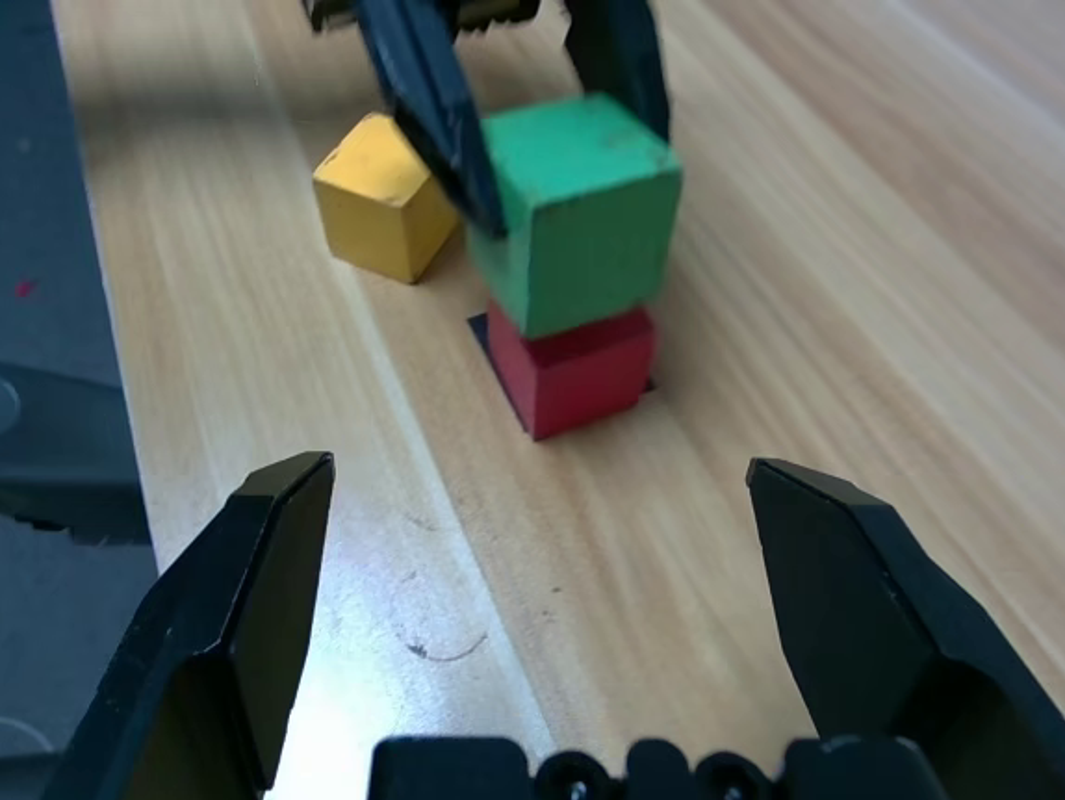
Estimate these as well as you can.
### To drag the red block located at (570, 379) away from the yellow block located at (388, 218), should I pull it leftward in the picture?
No

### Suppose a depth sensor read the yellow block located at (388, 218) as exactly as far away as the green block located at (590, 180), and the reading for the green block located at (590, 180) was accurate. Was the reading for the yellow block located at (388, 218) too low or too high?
Too low

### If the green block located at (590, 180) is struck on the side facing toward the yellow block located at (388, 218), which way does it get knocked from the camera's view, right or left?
Right

